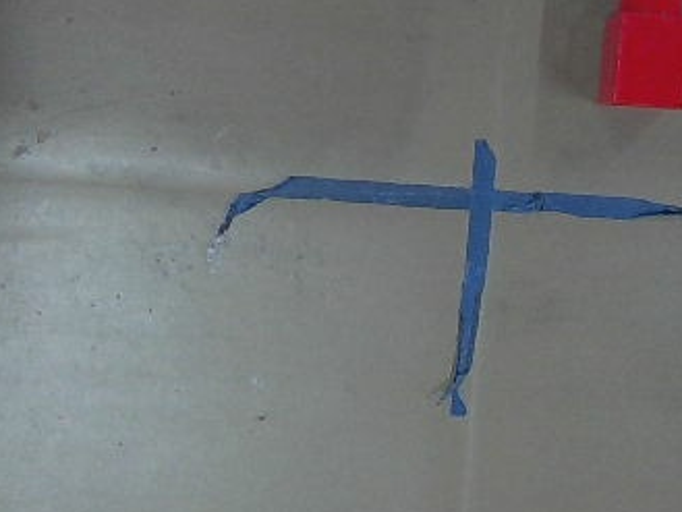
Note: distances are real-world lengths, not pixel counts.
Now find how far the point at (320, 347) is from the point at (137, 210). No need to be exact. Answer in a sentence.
I get 10 cm.

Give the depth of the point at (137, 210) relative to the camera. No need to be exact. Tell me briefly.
Somewhere near 44 cm.

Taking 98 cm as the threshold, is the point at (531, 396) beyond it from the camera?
no

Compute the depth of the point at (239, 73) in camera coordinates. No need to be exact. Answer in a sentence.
The point at (239, 73) sits about 43 cm away.

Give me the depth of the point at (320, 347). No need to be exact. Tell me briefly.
Roughly 45 cm from the viewpoint.

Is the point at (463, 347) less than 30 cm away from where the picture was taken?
no

